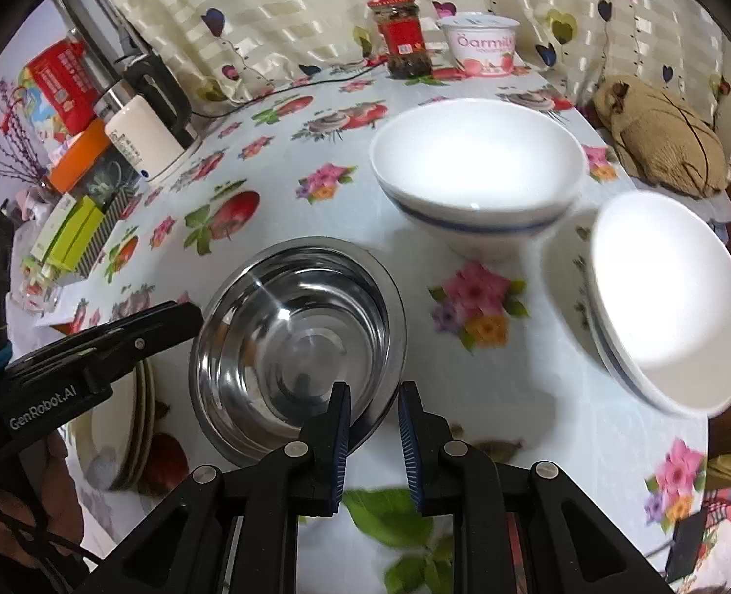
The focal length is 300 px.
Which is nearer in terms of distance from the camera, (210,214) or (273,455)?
(273,455)

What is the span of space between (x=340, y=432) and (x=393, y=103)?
361 millimetres

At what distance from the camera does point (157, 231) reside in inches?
13.33

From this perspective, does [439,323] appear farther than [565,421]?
Yes

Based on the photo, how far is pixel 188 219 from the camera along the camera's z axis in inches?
12.45

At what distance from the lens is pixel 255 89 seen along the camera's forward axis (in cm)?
48.9

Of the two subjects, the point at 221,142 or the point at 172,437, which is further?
the point at 221,142

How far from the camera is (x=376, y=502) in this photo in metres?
0.126

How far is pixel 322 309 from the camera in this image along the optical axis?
17.2 cm

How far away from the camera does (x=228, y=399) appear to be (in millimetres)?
147

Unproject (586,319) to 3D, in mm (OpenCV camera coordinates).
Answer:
(125, 11, 138)

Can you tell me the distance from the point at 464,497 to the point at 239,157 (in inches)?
16.90

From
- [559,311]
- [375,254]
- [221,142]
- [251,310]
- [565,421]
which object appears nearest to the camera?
[565,421]

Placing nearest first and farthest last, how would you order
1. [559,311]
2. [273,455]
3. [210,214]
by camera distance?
[273,455]
[559,311]
[210,214]

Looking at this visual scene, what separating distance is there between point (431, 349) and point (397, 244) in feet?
0.252

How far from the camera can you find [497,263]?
6.74 inches

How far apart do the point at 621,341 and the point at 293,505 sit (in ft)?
0.383

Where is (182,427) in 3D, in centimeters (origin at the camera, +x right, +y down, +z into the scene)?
(-14.0, 9.6, 18.1)

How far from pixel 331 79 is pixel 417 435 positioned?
1.832 feet

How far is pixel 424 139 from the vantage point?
159mm

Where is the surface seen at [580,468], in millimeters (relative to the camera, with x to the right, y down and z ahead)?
(107, 84, 103)

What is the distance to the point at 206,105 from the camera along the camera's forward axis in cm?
47.9

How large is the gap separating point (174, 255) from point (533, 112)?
1.164ft
